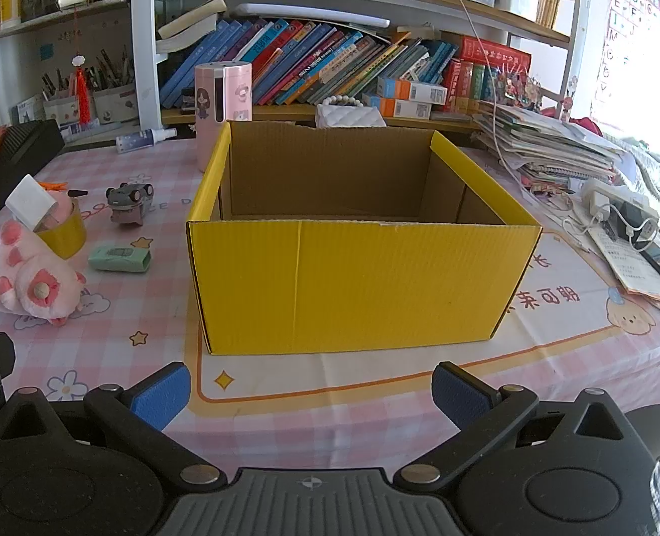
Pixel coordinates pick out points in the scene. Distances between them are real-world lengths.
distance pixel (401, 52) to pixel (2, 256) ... 79.4 centimeters.
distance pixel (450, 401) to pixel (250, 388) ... 17.3 centimeters.
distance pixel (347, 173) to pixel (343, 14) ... 45.1 centimeters.
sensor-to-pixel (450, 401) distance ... 11.4 centimeters.
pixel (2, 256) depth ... 23.3 centimeters.
